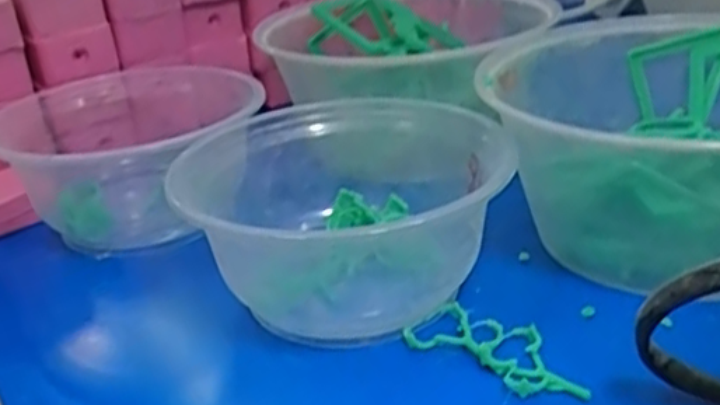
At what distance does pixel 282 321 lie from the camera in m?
0.319

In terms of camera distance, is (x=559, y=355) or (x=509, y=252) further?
(x=509, y=252)

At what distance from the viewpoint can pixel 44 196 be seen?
0.419m

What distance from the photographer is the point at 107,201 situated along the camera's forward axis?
42.6cm

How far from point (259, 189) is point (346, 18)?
0.563 feet

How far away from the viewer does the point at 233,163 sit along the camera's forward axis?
363mm

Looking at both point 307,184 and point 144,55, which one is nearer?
point 307,184

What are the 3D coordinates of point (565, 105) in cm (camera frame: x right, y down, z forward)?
(10.1, -4.7, 40.3)

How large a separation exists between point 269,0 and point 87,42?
0.126 metres

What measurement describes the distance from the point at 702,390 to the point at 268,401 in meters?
0.159

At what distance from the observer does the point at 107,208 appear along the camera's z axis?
41.8 centimetres

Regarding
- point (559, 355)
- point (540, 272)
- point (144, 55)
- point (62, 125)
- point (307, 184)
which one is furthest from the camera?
point (144, 55)

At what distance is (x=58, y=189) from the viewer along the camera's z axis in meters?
0.418

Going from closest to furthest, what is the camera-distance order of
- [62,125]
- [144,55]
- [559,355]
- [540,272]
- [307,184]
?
[559,355] < [540,272] < [307,184] < [62,125] < [144,55]

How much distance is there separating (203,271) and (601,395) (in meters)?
0.192

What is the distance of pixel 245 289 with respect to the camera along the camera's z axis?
324 mm

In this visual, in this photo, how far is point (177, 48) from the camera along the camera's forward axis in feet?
1.754

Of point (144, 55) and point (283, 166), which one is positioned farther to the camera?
point (144, 55)

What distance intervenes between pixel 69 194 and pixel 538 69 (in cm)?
24.1

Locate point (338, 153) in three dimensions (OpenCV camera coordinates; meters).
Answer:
(-0.010, -0.023, 0.390)

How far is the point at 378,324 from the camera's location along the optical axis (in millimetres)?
311

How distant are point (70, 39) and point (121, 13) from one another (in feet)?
0.132

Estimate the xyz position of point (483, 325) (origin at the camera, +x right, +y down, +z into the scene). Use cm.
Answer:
(4.6, 4.6, 30.4)
